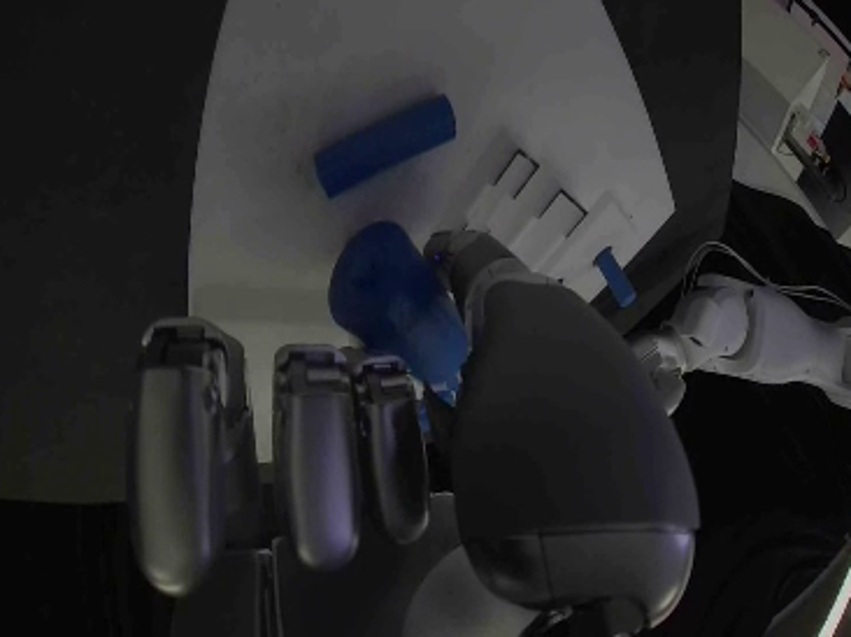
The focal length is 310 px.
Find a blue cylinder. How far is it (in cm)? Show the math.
Location: (380, 147)
Endpoints: (316, 177), (452, 111)
Size in the image = √((452 - 316)² + (177 - 111)²) = 151 px
Physical size ≈ 5.2 cm
Distance = focal length × physical size / size in the image = 310 × 5.2 / 151 = 10.7 cm
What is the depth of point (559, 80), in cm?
12.1
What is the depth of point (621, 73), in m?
0.129
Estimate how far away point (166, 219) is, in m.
0.093
